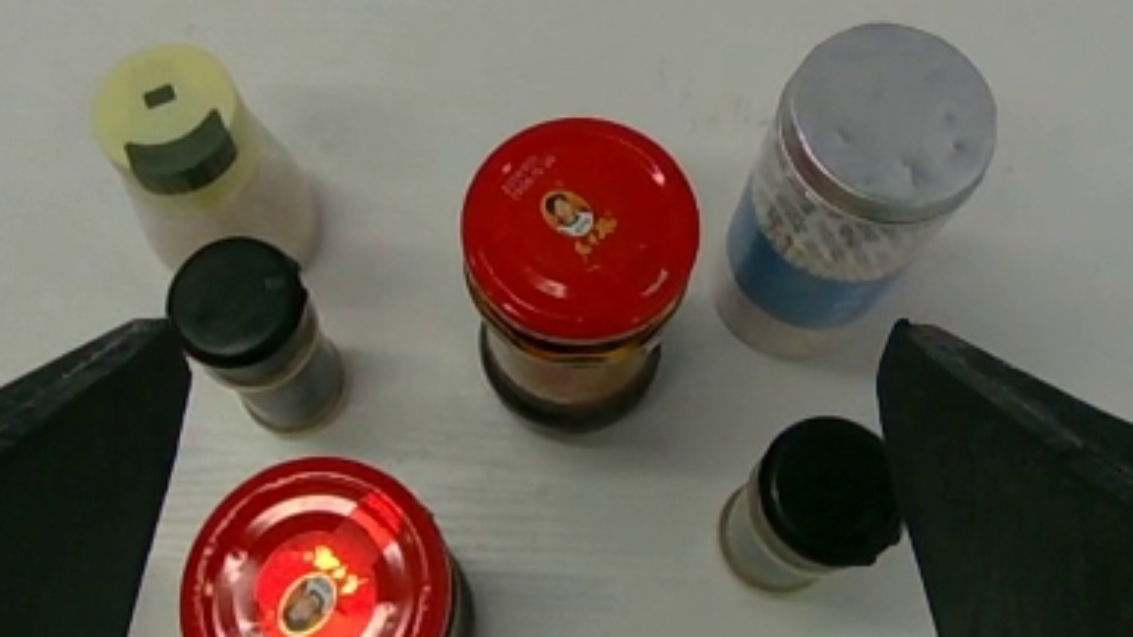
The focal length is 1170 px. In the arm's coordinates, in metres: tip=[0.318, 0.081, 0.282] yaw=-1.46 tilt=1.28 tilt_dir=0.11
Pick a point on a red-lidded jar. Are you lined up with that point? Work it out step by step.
Red-lidded jar: at (576, 213)
Spot straight below the gripper: (540, 577)
Error right in the picture ≈ 0.012 m
Error up in the picture ≈ 0.081 m
Picture right, in the arm's axes = (cos(yaw), sin(yaw)) = (cos(-1.46), sin(-1.46)) = (0.111, -0.994)
Picture up, in the arm's axes = (-sin(yaw), cos(yaw)) = (0.994, 0.111)
Move = error right × picture right + error up × picture up = 0.012 × (0.111, -0.994) + 0.081 × (0.994, 0.111) = (0.082, -0.003) m
New position = tip + move = (0.318, 0.081) + (0.082, -0.003) = (0.400, 0.078) m
Distance to move = √(0.082² + (-0.003)²) = 0.082 m
Lined up (within 0.02 m)? 0.082 ≥ 0.02, so no
